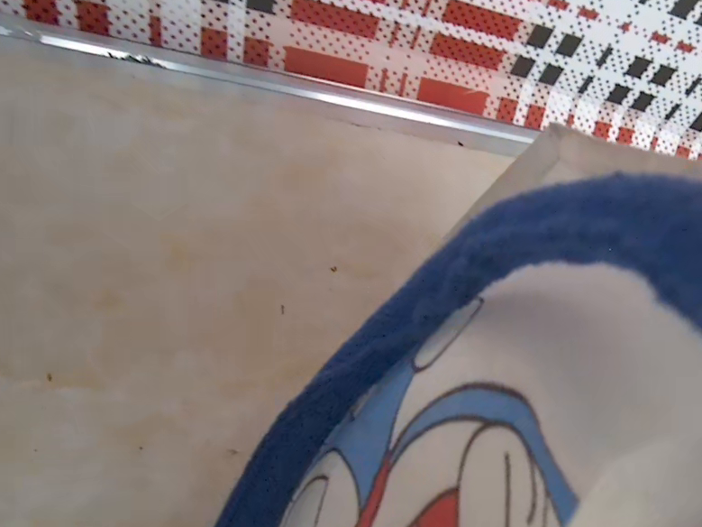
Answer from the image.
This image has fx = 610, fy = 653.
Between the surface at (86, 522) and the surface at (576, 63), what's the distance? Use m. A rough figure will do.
0.52

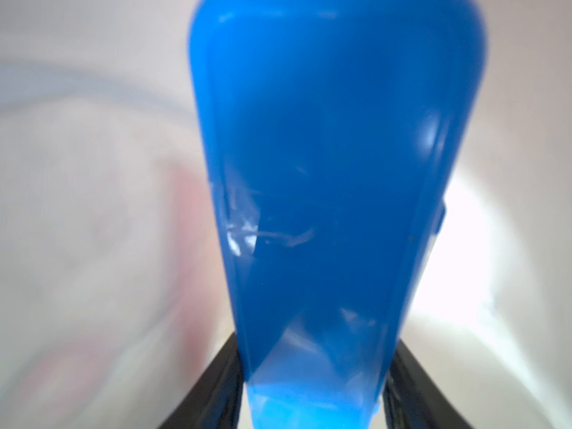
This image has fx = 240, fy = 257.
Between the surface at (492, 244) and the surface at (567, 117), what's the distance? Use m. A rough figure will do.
0.07

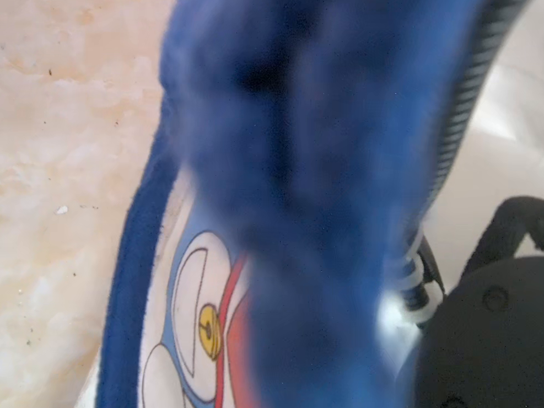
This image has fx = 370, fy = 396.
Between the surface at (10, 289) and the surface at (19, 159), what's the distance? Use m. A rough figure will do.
0.09

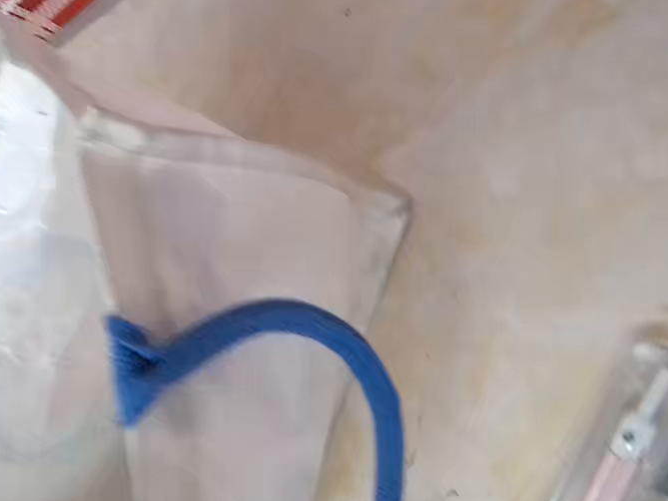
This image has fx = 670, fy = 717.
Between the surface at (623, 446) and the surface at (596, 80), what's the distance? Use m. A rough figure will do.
0.16

